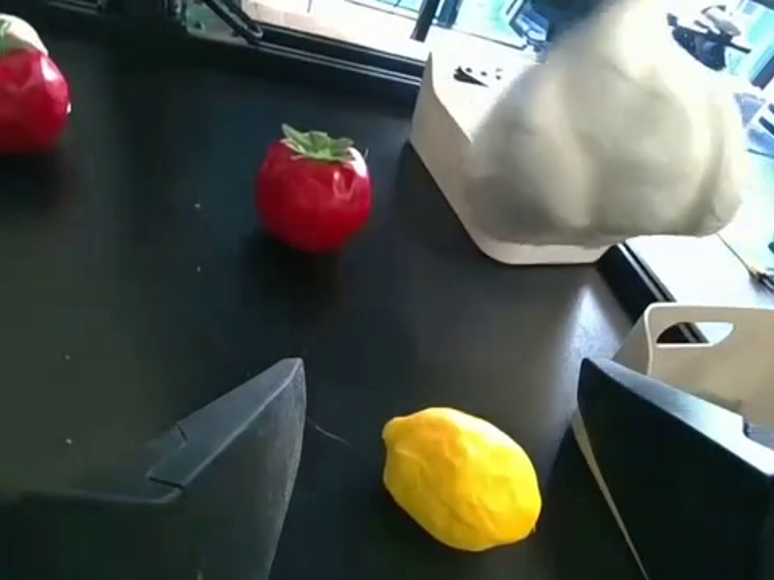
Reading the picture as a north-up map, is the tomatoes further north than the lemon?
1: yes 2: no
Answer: 1: yes
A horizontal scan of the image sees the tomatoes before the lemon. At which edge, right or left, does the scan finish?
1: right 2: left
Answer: 1: right
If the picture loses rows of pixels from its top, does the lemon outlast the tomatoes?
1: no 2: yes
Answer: 2: yes
